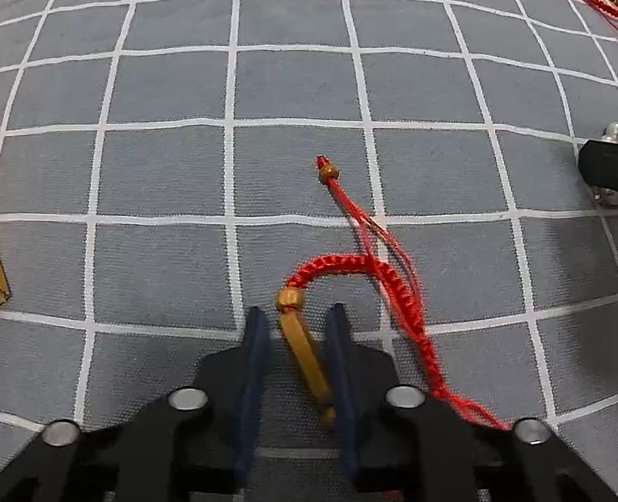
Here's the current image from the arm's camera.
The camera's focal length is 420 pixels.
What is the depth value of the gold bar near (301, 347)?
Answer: About 117 mm
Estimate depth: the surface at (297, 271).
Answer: About 125 mm
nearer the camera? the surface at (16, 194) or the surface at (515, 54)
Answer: The surface at (16, 194)
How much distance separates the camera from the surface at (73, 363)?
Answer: About 111 mm
